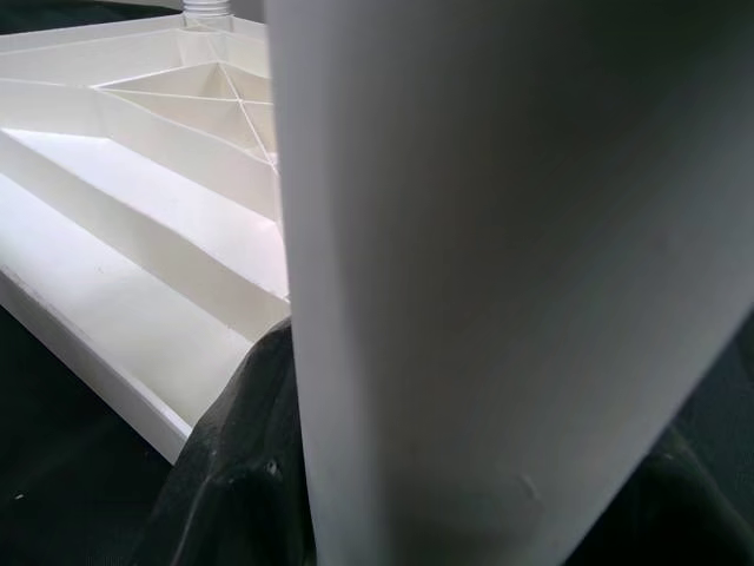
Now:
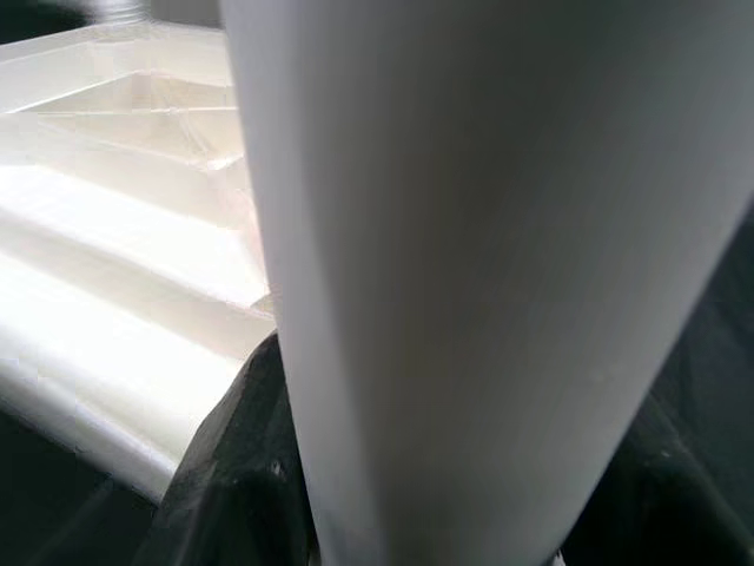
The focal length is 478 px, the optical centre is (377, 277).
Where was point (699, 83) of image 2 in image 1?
out of view
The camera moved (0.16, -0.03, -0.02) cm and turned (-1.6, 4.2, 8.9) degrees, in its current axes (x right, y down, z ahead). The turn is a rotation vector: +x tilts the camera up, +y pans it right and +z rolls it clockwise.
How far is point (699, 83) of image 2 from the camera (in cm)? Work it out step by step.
In image 1: out of view, so can't triangulate
Estimated depth: about 4.0 cm
